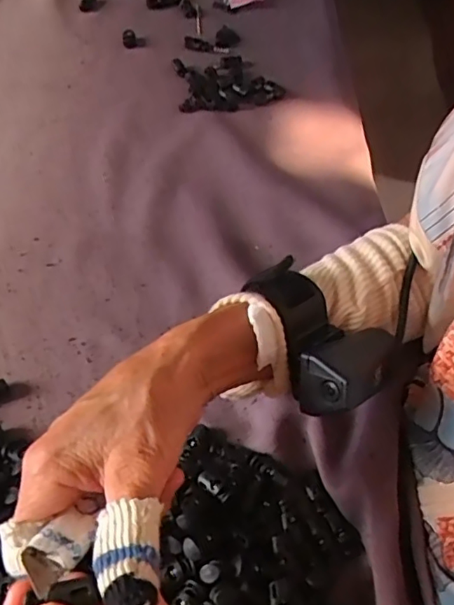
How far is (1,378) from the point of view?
1.282 feet

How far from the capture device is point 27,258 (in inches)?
17.83

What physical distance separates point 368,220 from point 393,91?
4.380ft

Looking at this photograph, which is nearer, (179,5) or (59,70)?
(59,70)

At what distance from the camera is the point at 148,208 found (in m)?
0.486

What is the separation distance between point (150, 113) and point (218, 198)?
0.134 metres

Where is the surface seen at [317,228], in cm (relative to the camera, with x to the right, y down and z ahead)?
(7.9, -6.5, 48.2)

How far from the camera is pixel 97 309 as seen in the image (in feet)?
1.402

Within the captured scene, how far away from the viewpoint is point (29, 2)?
65.8cm

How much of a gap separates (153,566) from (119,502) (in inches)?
1.14

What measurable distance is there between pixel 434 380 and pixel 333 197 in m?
0.248

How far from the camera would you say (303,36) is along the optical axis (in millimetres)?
634

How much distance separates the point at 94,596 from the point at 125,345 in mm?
224

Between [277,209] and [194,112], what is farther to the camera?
[194,112]

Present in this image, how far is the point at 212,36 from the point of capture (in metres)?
0.633

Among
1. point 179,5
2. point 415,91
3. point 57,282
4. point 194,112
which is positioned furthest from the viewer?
point 415,91

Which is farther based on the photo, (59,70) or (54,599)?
(59,70)

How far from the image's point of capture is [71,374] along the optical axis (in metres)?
0.395

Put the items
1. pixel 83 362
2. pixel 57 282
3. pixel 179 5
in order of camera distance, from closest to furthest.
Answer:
1. pixel 83 362
2. pixel 57 282
3. pixel 179 5

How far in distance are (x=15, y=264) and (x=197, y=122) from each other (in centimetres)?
23.3

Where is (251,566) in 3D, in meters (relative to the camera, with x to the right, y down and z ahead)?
(0.014, 0.149, 0.306)

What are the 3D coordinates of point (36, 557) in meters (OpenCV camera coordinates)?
(-0.074, 0.098, 0.209)

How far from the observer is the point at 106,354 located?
0.406 m
